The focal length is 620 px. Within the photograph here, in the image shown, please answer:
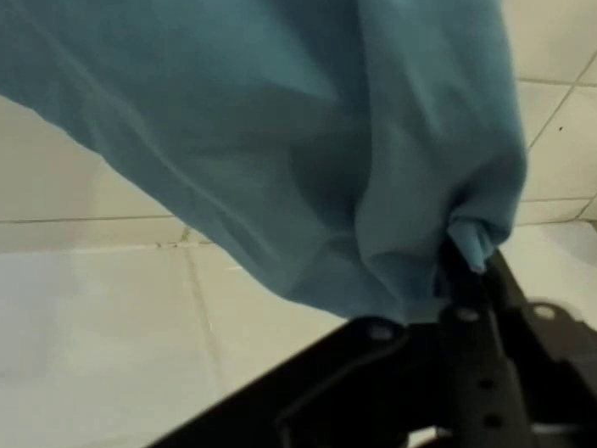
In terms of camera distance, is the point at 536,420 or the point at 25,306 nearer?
the point at 536,420

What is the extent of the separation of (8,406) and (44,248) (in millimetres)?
88

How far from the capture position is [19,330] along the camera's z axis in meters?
0.318

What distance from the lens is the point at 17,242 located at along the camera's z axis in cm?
34.0

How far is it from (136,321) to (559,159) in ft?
0.995

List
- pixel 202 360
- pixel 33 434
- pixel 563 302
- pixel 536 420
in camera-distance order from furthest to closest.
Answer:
pixel 563 302
pixel 202 360
pixel 33 434
pixel 536 420

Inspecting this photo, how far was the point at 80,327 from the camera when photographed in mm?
327

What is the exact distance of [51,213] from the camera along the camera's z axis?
0.331m

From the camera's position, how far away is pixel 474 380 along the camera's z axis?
3.79 inches

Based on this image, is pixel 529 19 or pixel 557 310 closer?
pixel 557 310

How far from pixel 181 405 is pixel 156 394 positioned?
13 millimetres

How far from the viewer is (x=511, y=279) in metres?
0.142

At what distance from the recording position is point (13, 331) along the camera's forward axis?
316 millimetres

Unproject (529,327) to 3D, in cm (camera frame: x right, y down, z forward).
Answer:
(4.5, 2.0, 11.9)

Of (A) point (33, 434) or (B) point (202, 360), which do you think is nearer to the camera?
(A) point (33, 434)

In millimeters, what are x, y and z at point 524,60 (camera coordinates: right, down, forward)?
(128, -93, 340)

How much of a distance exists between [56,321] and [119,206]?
0.065 m

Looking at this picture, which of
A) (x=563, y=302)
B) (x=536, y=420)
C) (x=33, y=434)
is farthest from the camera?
(x=563, y=302)

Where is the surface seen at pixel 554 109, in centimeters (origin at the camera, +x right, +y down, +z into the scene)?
(16.4, -7.3, 38.3)

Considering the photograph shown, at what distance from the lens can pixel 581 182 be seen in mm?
463

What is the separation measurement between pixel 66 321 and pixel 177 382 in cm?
6.4

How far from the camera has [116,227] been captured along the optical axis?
35.1cm

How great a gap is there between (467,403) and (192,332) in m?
0.264
